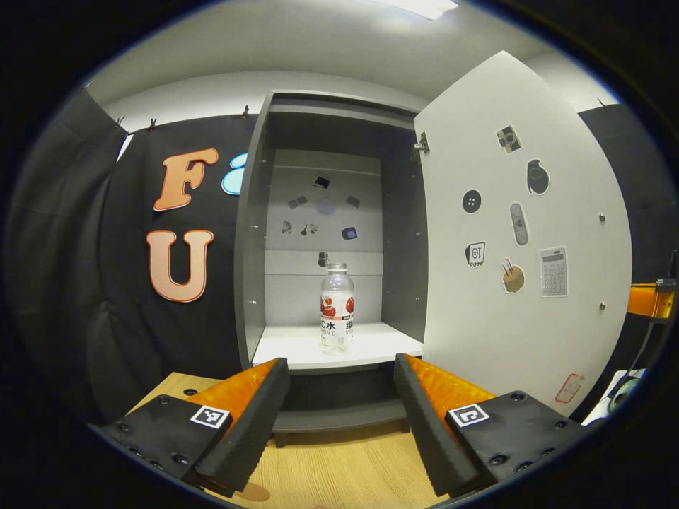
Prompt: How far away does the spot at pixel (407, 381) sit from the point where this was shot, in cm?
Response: ~10.7 cm

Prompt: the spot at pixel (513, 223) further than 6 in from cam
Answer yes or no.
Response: yes

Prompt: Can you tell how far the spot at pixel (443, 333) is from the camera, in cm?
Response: ~35.3 cm

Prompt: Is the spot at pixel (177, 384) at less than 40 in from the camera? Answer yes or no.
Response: yes

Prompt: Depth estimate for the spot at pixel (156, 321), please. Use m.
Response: ~0.657 m

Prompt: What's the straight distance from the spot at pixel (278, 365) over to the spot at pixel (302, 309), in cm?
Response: ~52.4 cm

